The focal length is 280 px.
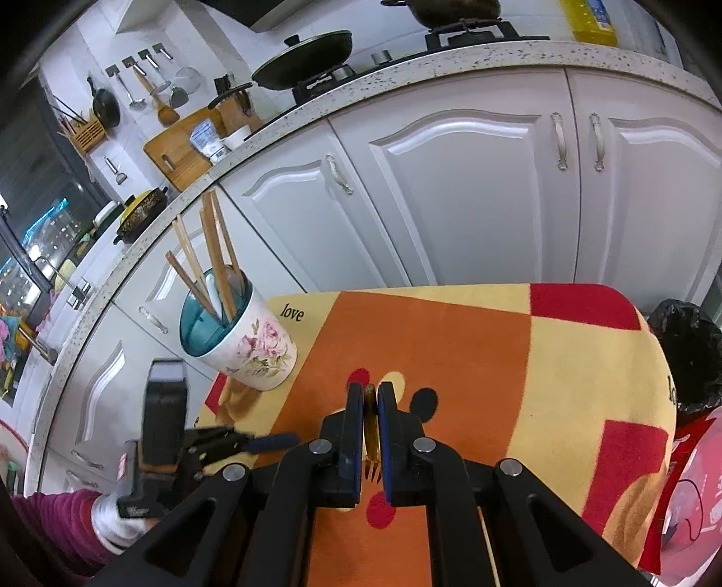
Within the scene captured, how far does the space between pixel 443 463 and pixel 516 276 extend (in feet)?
2.110

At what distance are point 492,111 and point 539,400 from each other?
1.400ft

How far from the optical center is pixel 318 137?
483mm

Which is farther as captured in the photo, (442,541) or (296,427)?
(296,427)

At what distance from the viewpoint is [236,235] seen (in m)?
0.789

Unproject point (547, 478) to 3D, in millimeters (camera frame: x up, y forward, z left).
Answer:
(-125, 159, -146)

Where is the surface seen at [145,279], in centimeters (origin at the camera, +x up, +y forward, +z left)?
(10.7, 56.0, 56.9)

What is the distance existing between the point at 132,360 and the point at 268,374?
21.11 inches

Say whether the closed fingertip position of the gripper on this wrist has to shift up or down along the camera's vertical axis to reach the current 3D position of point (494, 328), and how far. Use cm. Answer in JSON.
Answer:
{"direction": "up", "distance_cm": 2.9}

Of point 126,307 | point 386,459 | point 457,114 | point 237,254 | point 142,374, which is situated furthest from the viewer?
point 237,254

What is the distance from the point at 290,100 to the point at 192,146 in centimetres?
46.7

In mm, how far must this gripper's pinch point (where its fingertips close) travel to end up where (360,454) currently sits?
51

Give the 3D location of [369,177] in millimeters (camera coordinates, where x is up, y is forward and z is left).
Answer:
(304, 536, -12)

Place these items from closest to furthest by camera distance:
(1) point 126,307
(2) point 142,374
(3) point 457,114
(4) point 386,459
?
(4) point 386,459 < (3) point 457,114 < (1) point 126,307 < (2) point 142,374

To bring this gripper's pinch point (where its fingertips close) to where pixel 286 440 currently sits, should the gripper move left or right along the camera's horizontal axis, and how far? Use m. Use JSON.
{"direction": "left", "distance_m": 0.078}

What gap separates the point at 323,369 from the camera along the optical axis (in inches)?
13.23

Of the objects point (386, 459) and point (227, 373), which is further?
point (227, 373)

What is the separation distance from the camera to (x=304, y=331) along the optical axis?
397 millimetres

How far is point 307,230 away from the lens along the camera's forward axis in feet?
2.507

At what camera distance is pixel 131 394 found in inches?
21.22

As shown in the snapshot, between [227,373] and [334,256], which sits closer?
[227,373]

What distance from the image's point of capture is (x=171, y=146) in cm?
71.8

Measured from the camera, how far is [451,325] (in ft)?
0.958

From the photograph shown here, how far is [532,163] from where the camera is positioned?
36.2 cm

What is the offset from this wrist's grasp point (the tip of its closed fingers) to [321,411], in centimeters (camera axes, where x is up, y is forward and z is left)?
(-6.5, 17.0, 4.9)

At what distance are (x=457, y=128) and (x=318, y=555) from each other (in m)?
0.614

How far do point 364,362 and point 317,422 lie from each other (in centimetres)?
8.7
